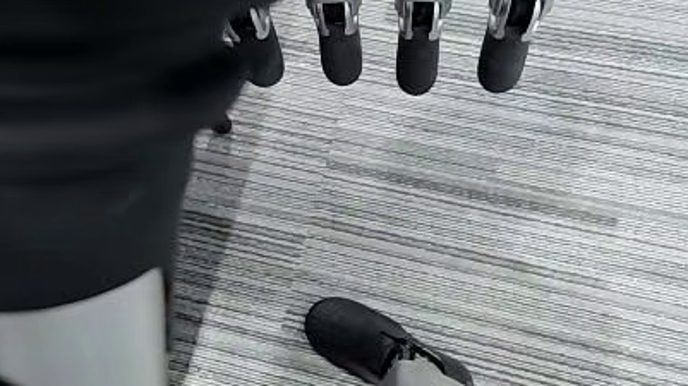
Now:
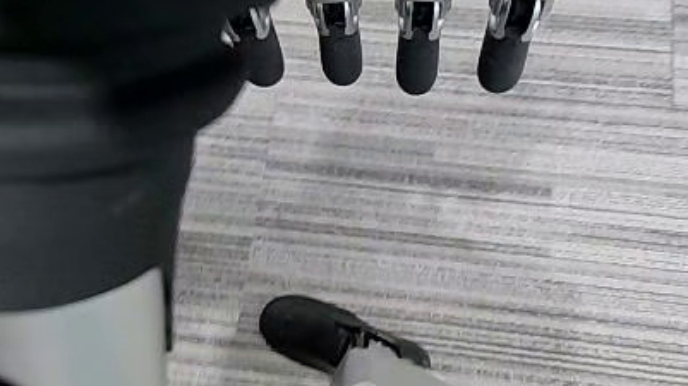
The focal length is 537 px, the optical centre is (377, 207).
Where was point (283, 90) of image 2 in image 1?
[351, 92]
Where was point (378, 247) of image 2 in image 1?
[430, 260]
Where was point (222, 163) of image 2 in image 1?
[283, 159]
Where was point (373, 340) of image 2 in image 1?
[418, 354]
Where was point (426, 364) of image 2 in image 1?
[470, 385]
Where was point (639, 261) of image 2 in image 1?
out of view
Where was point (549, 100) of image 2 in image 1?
[623, 127]
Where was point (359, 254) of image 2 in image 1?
[410, 265]
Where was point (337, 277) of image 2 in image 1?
[385, 285]
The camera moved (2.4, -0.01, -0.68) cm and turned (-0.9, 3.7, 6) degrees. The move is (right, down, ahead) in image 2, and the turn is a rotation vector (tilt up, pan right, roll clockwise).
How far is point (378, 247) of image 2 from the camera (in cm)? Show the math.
Same point in image 1: (430, 260)
Lens distortion: small
Corrected for the turn = (430, 260) rotated by (0.9, -3.7, -6) degrees = (400, 247)
Disparity in x = 400 - 378 = 22 px
Pixels from centre = 400 - 377 = 23 px
Depth = (focal length * move right - pixels from centre * move ahead) / disparity = (537 * 2.4 - 23 * (-0.68)) / 22 = (1288.8 - (-15.64)) / 22 = 1304.44 / 22 = 59.3 cm
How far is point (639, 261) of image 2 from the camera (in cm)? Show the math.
Same point in image 1: out of view, so can't triangulate
Depth by eye ~ 58.6 cm
